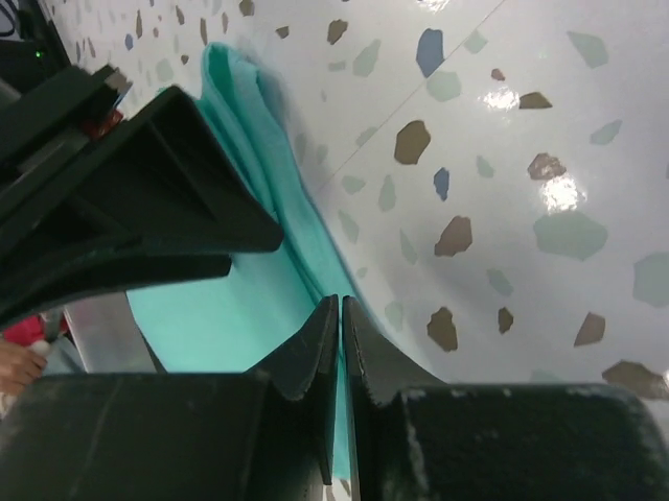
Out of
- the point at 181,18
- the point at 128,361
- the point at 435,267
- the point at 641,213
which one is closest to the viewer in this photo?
the point at 641,213

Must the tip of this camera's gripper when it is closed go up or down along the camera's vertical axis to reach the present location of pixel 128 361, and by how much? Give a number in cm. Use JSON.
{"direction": "down", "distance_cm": 12.2}

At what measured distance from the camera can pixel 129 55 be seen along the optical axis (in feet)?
1.070

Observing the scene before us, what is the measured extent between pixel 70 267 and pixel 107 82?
0.068m

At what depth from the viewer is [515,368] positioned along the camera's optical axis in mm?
153

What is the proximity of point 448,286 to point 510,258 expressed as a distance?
29 mm

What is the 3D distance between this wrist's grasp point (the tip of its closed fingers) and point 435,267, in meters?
0.045

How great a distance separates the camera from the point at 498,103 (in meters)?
0.133

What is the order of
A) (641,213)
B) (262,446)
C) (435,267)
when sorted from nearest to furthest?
(262,446) < (641,213) < (435,267)

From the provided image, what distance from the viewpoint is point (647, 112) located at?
0.350 ft

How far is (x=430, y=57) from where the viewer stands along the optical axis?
14.6cm

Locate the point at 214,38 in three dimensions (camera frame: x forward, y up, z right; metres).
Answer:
(0.237, 0.127, -0.074)

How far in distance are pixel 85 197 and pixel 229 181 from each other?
0.199 ft

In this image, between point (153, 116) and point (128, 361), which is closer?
point (153, 116)

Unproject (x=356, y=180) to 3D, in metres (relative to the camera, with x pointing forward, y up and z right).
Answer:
(0.186, 0.035, 0.006)

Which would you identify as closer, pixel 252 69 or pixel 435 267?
pixel 435 267

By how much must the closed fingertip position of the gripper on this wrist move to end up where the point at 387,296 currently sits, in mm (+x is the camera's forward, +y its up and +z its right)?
(41, -1, 22)

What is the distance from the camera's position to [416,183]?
16.4 centimetres

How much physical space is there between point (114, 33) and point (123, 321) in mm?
331

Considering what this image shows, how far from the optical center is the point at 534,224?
135mm

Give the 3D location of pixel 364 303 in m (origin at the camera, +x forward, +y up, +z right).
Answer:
(0.202, -0.023, 0.011)

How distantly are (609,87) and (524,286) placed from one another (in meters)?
0.066

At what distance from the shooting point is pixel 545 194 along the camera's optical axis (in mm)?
130

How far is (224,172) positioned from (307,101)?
54mm

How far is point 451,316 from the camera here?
0.168 metres

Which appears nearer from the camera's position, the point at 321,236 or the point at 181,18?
the point at 321,236

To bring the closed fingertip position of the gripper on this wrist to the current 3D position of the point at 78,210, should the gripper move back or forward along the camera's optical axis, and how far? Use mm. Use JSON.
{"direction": "back", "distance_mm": 28}
